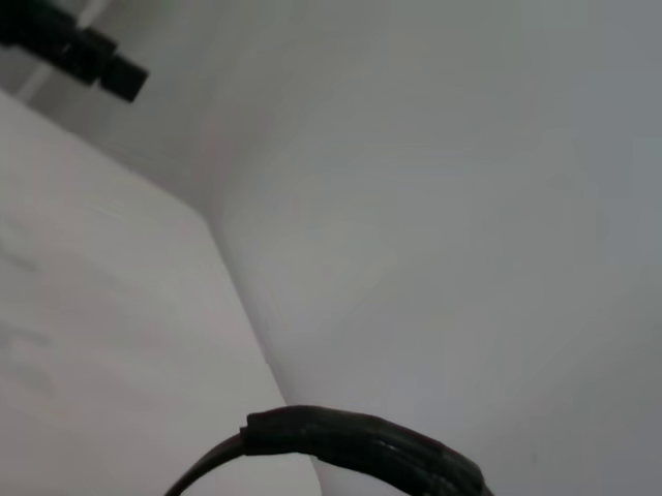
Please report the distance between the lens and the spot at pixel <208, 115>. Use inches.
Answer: 32.9 inches
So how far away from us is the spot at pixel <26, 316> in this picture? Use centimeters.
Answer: 36.7 centimeters
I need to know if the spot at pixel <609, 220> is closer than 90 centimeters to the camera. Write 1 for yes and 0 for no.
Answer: 1
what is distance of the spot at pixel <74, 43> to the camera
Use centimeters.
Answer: 24.0 centimeters
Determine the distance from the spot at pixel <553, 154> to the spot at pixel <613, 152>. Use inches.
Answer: 1.8 inches
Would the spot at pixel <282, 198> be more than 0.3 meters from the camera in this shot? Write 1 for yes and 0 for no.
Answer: 1
